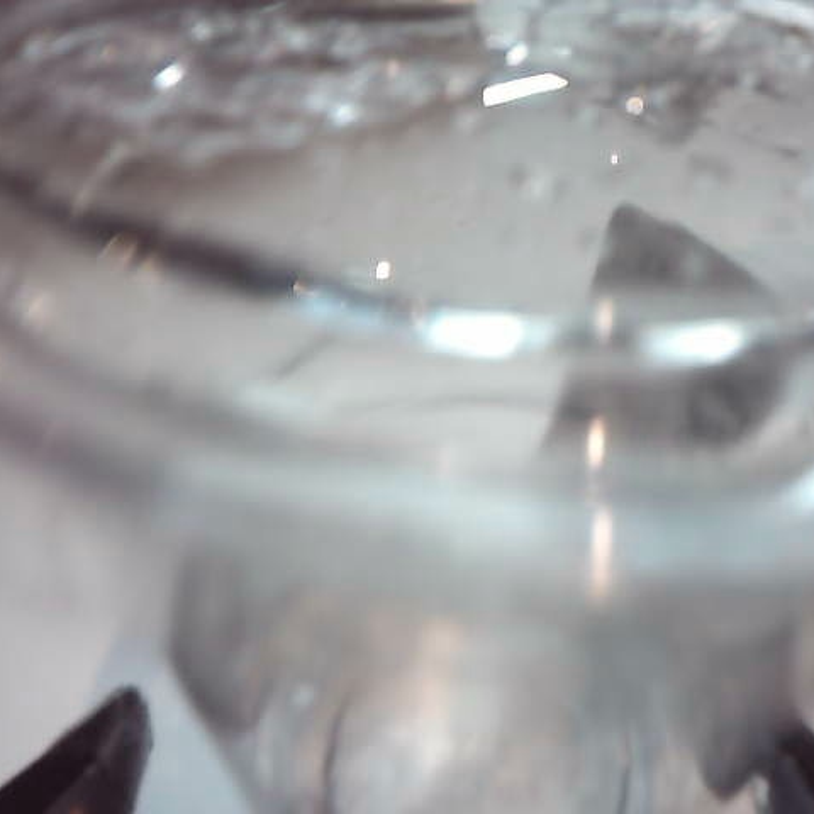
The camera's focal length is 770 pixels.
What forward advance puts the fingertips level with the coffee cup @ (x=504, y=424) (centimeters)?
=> 12.7 cm
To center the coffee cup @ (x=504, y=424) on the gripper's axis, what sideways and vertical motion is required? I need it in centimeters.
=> right: 0.4 cm / down: 3.2 cm
